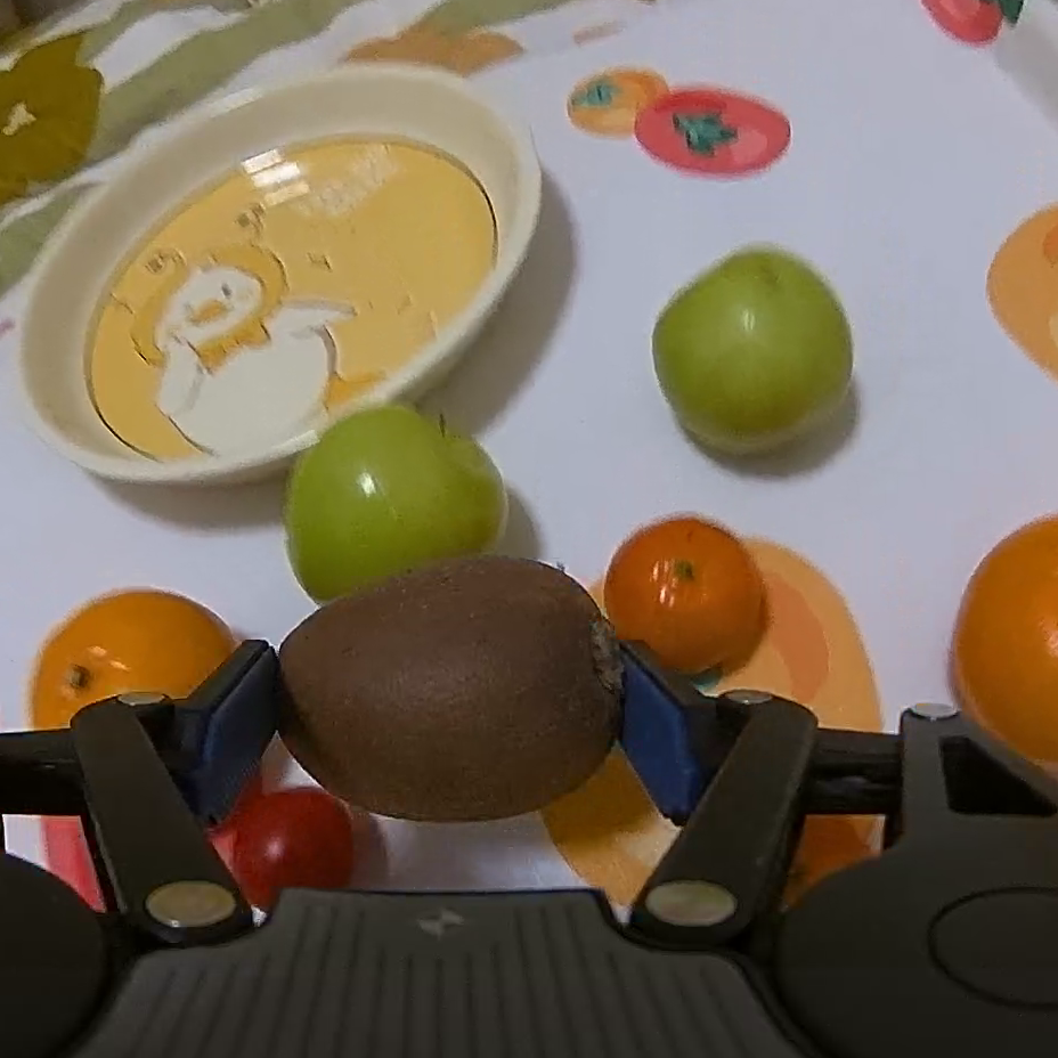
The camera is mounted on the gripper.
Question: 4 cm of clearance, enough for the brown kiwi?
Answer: No

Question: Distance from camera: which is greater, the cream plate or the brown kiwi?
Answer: cream plate

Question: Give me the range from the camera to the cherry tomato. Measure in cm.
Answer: 17.4

